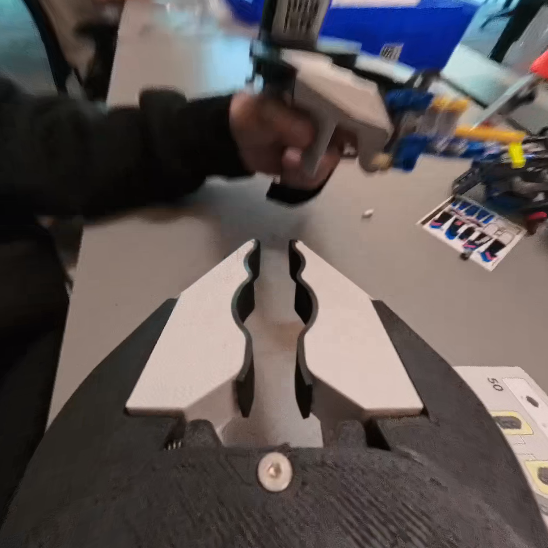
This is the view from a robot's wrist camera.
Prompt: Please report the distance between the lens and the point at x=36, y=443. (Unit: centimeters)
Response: 17.4 cm.

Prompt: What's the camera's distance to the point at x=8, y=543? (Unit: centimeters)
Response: 4.6 cm.

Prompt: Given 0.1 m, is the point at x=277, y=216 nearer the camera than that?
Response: No.

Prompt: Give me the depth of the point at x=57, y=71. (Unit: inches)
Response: 44.6 in.

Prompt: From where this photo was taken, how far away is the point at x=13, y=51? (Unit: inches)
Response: 91.6 in.

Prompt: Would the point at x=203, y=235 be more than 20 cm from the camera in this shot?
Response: Yes.

